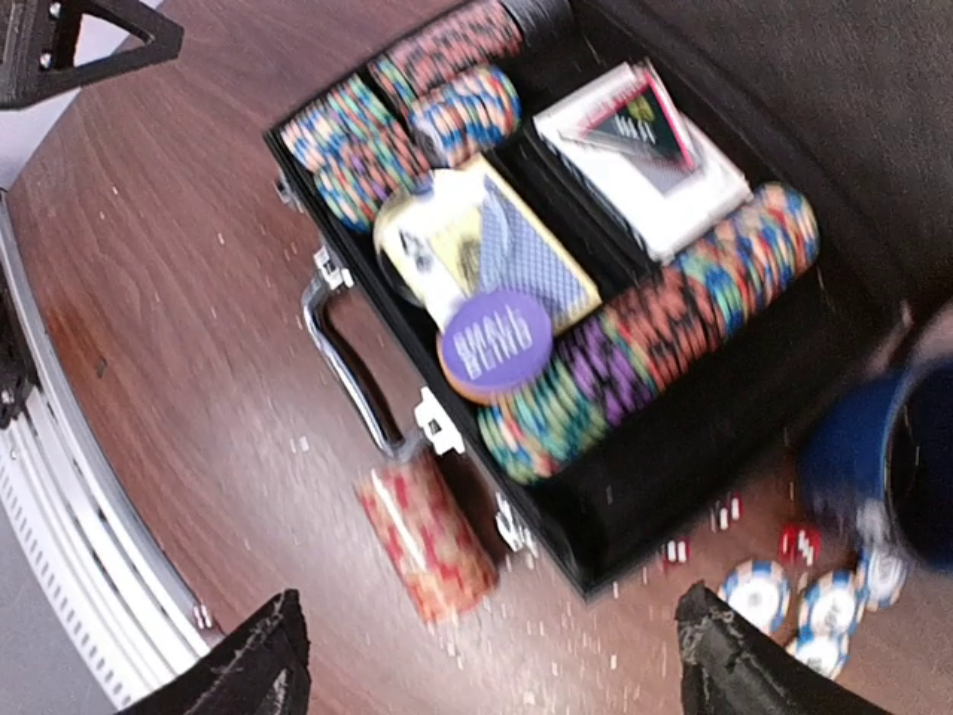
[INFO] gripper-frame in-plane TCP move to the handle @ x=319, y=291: 8.5 cm left; 1.8 cm up.
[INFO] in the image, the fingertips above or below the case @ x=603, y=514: Below.
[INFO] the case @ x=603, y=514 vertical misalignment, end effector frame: 6.8 cm down.
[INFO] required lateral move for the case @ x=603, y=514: Right.
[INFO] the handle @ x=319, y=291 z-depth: 24.6 cm.
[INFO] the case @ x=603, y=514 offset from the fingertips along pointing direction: 10.9 cm.
